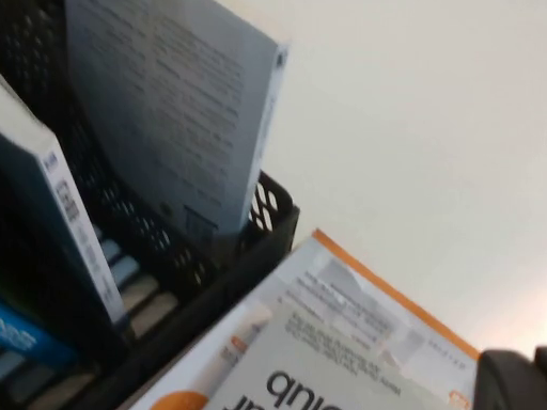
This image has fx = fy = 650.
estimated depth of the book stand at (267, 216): 20.6 inches.
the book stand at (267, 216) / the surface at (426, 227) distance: 7.8 inches.
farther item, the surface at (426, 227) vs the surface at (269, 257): The surface at (426, 227).
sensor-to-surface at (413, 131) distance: 28.3 inches.
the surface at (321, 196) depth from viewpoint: 25.4 inches.
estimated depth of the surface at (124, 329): 17.6 inches.
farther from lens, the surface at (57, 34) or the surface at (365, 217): The surface at (365, 217).
